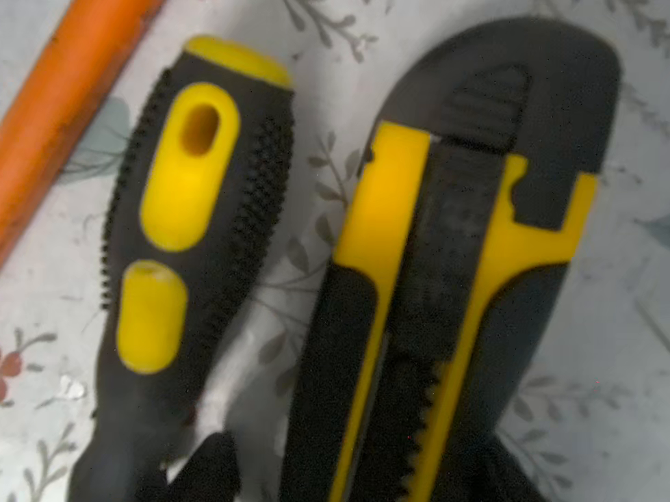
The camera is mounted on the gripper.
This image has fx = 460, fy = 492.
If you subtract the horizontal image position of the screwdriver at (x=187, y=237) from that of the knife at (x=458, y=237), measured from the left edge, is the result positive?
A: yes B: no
A
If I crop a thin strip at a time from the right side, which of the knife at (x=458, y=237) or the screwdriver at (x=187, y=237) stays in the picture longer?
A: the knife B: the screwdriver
B
